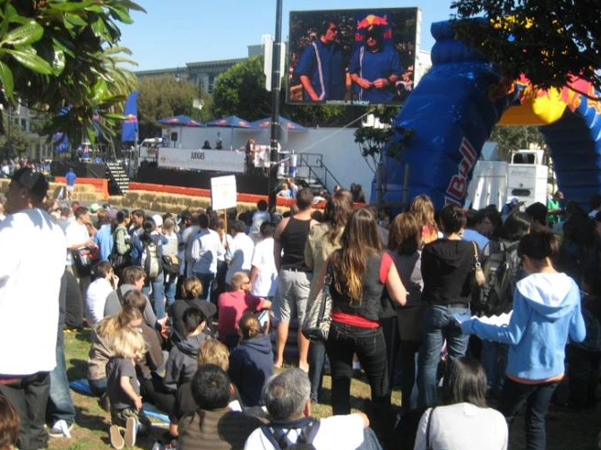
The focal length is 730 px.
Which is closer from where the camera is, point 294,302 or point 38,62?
point 38,62

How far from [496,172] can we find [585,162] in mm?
8468

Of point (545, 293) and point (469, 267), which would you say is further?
point (469, 267)

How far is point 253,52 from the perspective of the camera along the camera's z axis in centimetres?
7402

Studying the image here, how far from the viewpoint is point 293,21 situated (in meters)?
29.5

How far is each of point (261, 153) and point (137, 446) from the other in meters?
23.8

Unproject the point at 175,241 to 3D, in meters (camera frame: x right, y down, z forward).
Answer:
(-1.77, 0.23, 10.31)

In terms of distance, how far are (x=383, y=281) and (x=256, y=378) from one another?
1.57 m

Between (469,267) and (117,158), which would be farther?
(117,158)

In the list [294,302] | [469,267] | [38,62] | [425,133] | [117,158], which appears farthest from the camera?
[117,158]

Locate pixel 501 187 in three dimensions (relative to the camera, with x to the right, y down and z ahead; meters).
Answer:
(6.86, -1.29, 25.01)

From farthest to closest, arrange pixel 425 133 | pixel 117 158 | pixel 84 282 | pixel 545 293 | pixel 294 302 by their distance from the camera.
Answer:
pixel 117 158
pixel 425 133
pixel 84 282
pixel 294 302
pixel 545 293

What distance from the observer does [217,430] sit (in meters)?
4.03

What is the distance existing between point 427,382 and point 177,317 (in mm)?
2515

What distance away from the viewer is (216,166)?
98.9ft

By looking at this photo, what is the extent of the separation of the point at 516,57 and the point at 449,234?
22.9ft

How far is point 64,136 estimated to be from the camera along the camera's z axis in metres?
3.86

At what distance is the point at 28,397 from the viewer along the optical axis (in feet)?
13.4

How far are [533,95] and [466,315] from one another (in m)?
9.23

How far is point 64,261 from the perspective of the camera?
13.6ft

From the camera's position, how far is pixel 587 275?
278 inches

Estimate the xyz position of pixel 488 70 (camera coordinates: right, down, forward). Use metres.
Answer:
(3.29, -2.71, 12.80)

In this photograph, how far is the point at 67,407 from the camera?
18.0ft
